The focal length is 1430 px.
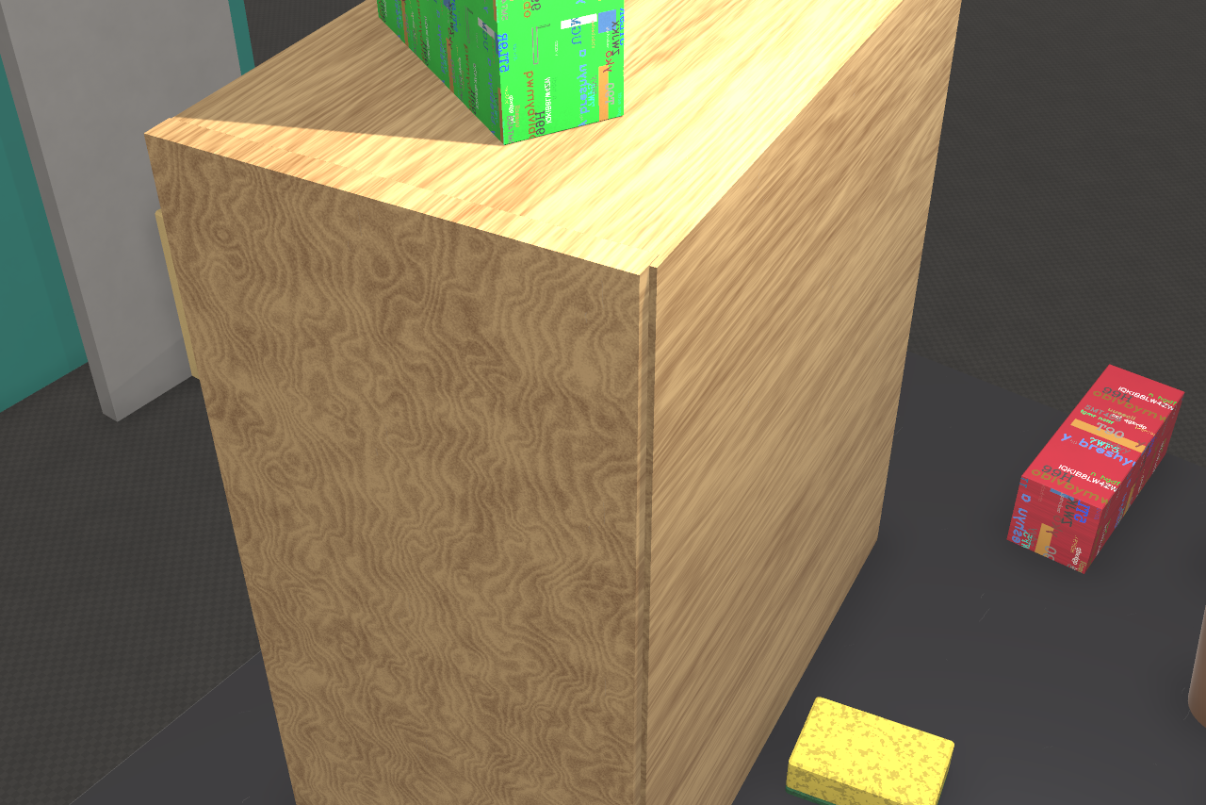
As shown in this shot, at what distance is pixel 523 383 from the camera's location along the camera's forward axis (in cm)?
65.0

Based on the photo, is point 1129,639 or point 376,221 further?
point 1129,639

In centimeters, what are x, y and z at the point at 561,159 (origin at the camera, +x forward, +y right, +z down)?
(65.8, -1.9, -11.2)

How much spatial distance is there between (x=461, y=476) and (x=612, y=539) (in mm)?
85

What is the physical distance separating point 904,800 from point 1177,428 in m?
1.521

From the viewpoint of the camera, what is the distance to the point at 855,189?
827mm

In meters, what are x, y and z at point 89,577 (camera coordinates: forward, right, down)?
(2.045, -0.734, 0.250)

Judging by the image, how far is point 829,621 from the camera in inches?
44.87

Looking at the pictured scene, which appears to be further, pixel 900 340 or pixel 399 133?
pixel 900 340

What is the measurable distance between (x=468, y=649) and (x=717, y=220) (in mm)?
297

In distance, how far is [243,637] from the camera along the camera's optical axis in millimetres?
1953

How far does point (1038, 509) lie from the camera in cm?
118.3

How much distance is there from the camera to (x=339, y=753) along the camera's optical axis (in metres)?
0.931

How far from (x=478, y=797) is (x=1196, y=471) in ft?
2.491

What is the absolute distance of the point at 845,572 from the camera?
3.739ft

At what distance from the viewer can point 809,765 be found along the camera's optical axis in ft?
3.264

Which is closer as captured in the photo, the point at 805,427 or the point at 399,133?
the point at 399,133
